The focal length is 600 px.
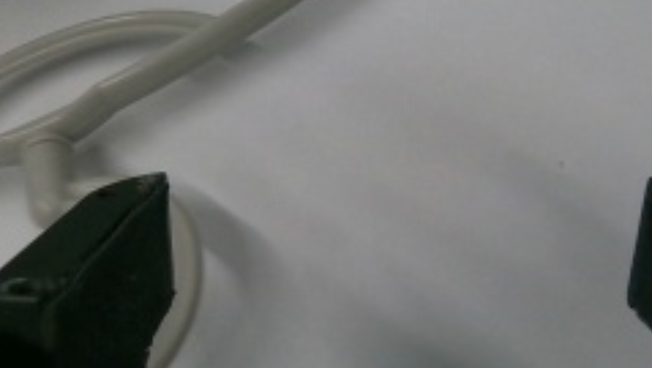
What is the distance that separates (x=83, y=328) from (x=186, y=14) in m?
0.160

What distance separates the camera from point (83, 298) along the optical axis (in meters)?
0.069

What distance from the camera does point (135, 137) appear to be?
0.187 meters

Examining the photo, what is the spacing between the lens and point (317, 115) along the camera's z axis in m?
0.181

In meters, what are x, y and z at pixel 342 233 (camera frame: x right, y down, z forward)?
(0.005, 0.013, 0.162)

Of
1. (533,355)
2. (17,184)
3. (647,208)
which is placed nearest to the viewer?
(647,208)

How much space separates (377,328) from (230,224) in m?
0.051

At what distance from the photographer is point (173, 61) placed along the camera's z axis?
194 mm

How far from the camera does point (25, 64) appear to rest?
0.691 feet

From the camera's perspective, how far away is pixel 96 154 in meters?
0.186

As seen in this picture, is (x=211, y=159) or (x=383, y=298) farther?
(x=211, y=159)

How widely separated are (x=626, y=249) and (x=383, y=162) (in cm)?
6.7

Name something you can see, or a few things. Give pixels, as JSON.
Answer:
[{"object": "hook", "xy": [181, 271]}]

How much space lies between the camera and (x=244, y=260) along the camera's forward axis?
0.162 metres

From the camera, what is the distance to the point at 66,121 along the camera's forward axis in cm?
19.1

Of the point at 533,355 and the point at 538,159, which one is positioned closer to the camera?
the point at 533,355

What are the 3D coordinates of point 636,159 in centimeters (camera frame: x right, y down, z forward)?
(8.5, -0.7, 15.8)

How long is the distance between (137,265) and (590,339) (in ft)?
0.351
